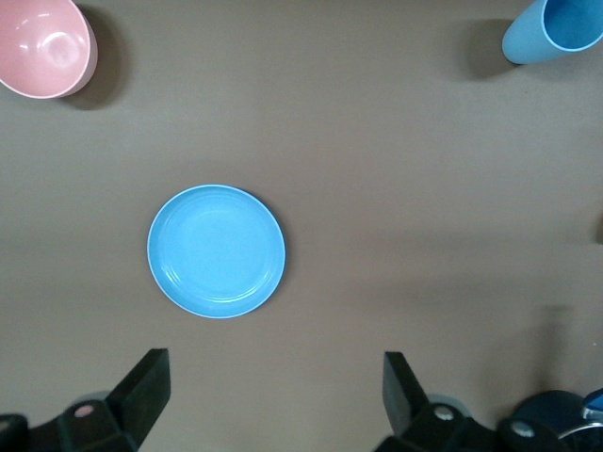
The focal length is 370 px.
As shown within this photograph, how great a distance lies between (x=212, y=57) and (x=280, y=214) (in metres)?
0.234

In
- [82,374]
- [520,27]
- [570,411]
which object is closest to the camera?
[520,27]

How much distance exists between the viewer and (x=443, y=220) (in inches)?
21.13

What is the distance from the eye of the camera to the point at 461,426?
3.93 inches

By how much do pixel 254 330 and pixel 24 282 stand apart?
14.22 inches

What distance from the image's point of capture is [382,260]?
548 mm

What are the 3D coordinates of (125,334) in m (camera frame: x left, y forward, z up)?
(0.281, 0.572, -0.170)

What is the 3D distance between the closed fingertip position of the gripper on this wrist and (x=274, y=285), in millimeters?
372

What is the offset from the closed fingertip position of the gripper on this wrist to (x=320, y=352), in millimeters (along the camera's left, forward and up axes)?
(-38, 413, -139)

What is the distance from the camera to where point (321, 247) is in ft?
1.787

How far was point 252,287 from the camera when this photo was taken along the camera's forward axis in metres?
0.550

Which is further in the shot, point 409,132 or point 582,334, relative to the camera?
point 582,334

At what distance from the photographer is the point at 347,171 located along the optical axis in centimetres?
52.4

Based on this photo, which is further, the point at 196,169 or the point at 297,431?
the point at 297,431

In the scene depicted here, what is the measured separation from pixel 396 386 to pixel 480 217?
0.474 metres

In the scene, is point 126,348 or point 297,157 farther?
point 126,348

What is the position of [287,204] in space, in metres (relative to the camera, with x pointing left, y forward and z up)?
(0.023, 0.533, 0.033)

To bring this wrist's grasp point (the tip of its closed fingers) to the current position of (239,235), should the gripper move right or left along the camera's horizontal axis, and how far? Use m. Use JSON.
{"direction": "left", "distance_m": 0.083}

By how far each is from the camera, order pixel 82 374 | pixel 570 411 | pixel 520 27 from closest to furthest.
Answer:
pixel 520 27
pixel 570 411
pixel 82 374

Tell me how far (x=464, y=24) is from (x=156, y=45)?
1.372 feet

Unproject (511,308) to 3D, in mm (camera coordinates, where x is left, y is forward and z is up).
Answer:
(-322, 562, -126)

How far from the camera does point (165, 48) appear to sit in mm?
493

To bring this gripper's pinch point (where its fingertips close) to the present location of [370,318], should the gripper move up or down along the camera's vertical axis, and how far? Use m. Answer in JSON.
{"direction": "down", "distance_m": 0.082}

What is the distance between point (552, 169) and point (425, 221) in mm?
196

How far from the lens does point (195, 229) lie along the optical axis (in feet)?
1.756

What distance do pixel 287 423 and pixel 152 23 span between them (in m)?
0.638

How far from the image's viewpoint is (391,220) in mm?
537
